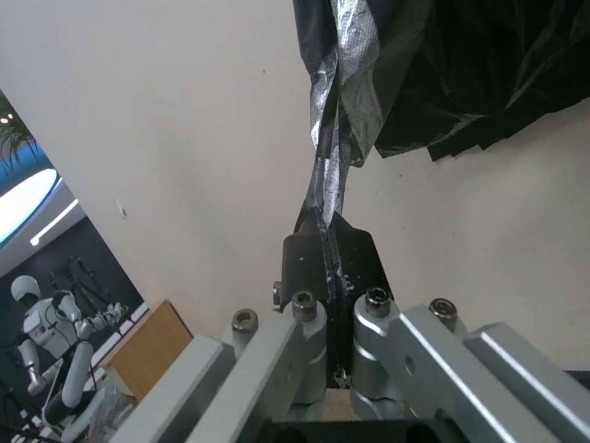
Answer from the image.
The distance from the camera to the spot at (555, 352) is 0.486 meters.
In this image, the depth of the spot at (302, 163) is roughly 0.553 meters.
